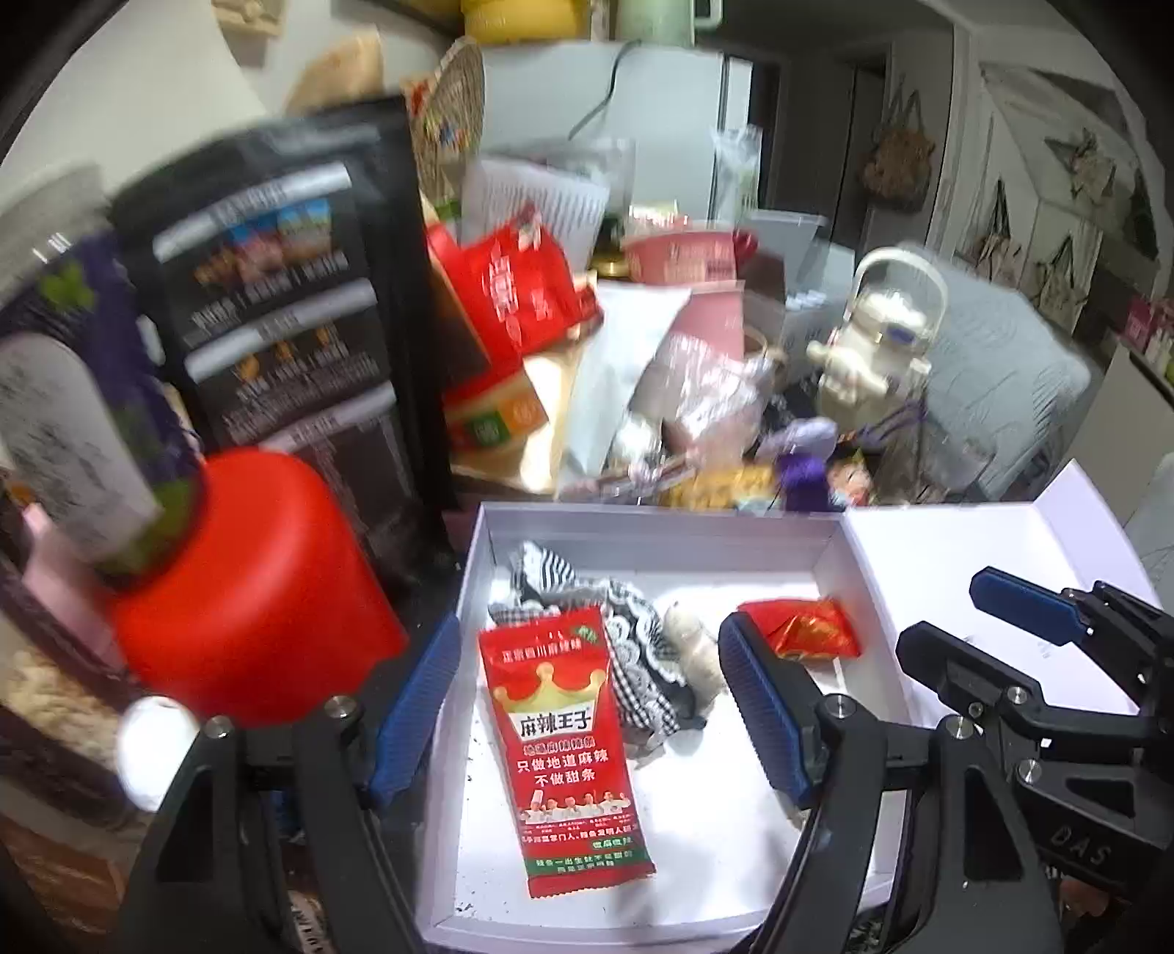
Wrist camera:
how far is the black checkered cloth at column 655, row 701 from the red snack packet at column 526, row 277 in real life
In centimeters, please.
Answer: 29.3 centimetres
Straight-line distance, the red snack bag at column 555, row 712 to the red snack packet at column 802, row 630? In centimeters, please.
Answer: 14.1 centimetres
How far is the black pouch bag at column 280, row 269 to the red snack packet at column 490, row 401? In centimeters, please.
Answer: 12.1 centimetres
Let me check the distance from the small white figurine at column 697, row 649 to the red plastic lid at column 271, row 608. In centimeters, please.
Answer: 16.5 centimetres
